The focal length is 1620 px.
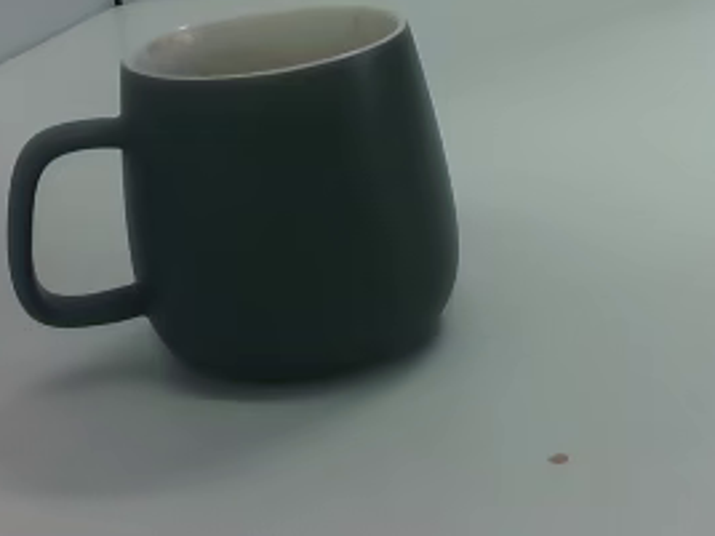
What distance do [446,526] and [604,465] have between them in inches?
1.67

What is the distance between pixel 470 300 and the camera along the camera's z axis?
0.483 meters

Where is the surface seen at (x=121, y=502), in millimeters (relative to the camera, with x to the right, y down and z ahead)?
(-57, 56, 395)

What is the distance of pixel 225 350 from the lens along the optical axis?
1.436 feet

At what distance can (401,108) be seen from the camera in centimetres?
43.2

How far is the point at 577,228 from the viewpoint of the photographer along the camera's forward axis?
1.728ft

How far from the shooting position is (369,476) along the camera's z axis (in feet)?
1.287

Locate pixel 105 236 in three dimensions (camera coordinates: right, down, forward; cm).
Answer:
(-9.0, -1.1, 57.8)

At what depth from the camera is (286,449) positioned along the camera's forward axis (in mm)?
409

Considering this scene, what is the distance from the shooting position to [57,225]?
59.5 centimetres

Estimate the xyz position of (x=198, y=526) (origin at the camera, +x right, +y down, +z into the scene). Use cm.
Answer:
(-3.7, 5.9, 37.9)

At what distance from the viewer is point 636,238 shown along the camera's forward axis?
20.19 inches

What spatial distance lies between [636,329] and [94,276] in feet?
0.618

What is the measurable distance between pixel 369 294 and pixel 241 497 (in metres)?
0.070

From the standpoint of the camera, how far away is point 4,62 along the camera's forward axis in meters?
0.854

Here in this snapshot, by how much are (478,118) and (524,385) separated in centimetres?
24.7

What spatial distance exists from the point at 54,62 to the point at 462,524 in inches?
21.17

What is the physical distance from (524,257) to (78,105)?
31.3cm
